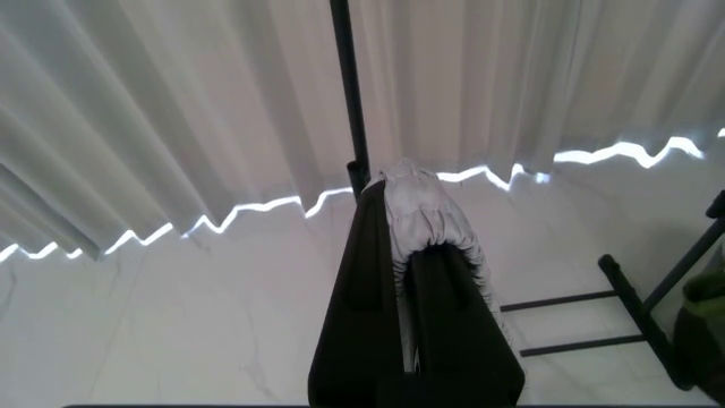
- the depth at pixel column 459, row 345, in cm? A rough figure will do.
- about 11 centimeters
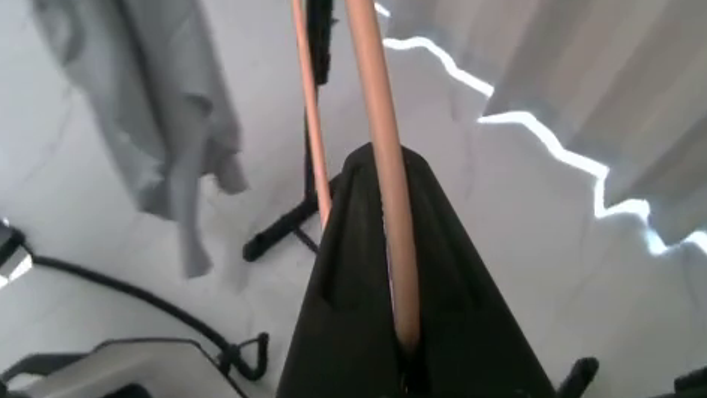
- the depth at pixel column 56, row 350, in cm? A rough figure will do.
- about 104 centimeters
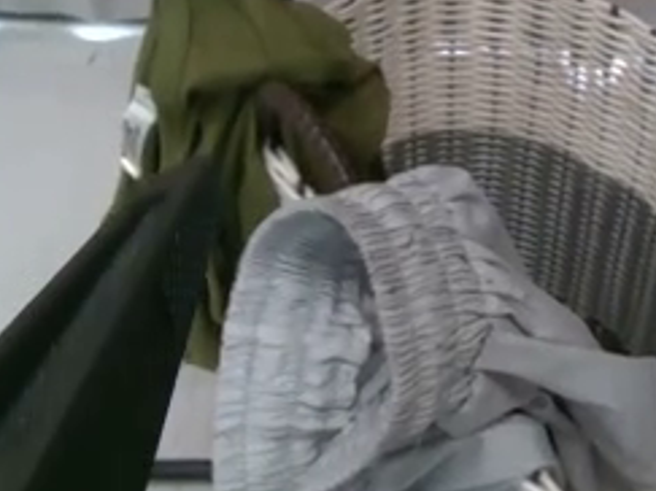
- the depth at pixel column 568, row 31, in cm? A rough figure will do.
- about 66 centimeters
